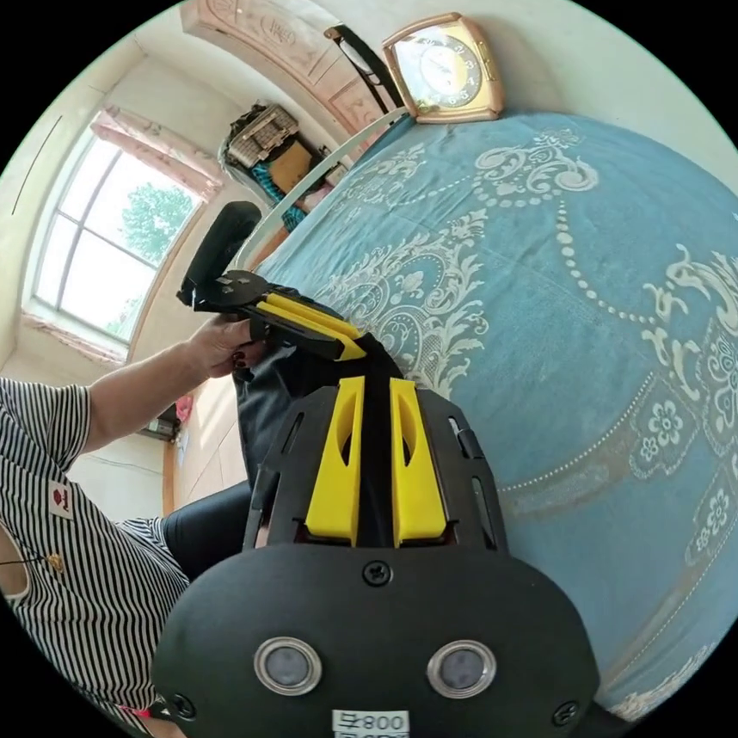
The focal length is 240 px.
**Question:** Would you say the spot at pixel x=370, y=294 lies more than 500 mm from where the camera is? Return JSON.
**Answer:** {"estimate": false}

**Question:** The spot at pixel x=359, y=307 is how far from the camera (millimetres)? Return JSON.
**Answer:** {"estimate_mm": 334}

**Question:** which is nearer, the spot at pixel x=394, y=224 or the spot at pixel x=556, y=322
Return JSON.
**Answer:** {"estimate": "spot at pixel x=556, y=322"}

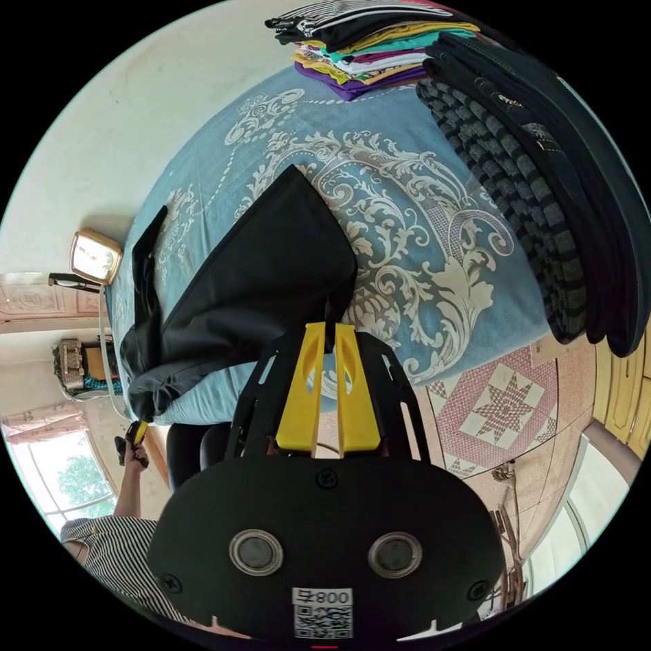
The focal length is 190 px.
**Question:** Would you say the spot at pixel x=256, y=179 lies more than 110 mm from where the camera is? Return JSON.
**Answer:** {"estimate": true}

**Question:** The spot at pixel x=349, y=304 is how far from the camera (millimetres)? Return JSON.
**Answer:** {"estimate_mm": 199}

**Question:** which is nearer, the spot at pixel x=323, y=204 or the spot at pixel x=194, y=293
Return JSON.
**Answer:** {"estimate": "spot at pixel x=323, y=204"}

